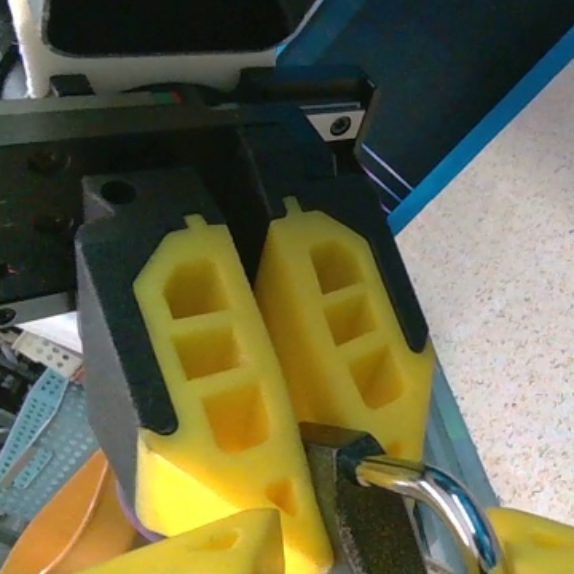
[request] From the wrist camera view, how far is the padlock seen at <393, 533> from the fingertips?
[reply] 0.006 meters
